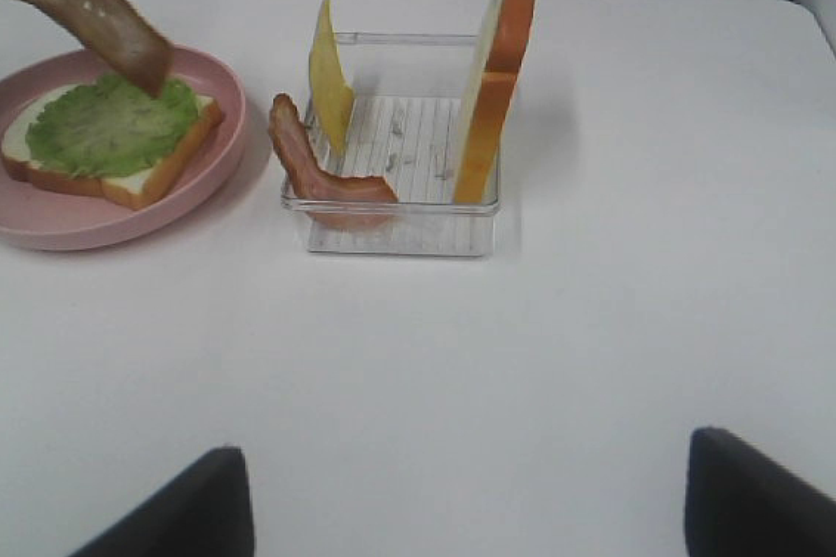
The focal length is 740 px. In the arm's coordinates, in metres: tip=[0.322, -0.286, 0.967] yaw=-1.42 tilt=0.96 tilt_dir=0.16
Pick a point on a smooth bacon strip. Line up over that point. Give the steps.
Smooth bacon strip: at (312, 182)
Where the gripper would land: below the picture
Offset right in the picture: about -0.082 m
Offset up in the picture: about 0.269 m
Picture right, in the arm's axes = (cos(yaw), sin(yaw)) = (cos(-1.42), sin(-1.42)) = (0.150, -0.989)
Picture up, in the arm's axes = (-sin(yaw), cos(yaw)) = (0.989, 0.150)
Move = offset right * picture right + offset up * picture up = -0.082 * (0.150, -0.989) + 0.269 * (0.989, 0.150) = (0.254, 0.121) m
Target = tip + move = (0.322, -0.286) + (0.254, 0.121) = (0.576, -0.165) m
Distance to move = sqrt(0.254^2 + 0.121^2) = 0.281 m
Already lined up (within 0.02 m)? 0.281 >= 0.02, so no
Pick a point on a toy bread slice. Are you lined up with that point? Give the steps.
Toy bread slice: at (502, 39)
Where the gripper would land: below the picture
Offset right in the picture: about 0.030 m
Offset up in the picture: about 0.306 m
Picture right, in the arm's axes = (cos(yaw), sin(yaw)) = (cos(-1.42), sin(-1.42)) = (0.150, -0.989)
Picture up, in the arm's axes = (-sin(yaw), cos(yaw)) = (0.989, 0.150)
Move = offset right * picture right + offset up * picture up = 0.030 * (0.150, -0.989) + 0.306 * (0.989, 0.150) = (0.307, 0.016) m
Target = tip + move = (0.322, -0.286) + (0.307, 0.016) = (0.629, -0.270) m
Distance to move = sqrt(0.307^2 + 0.016^2) = 0.307 m
Lined up (within 0.02 m)? 0.307 >= 0.02, so no
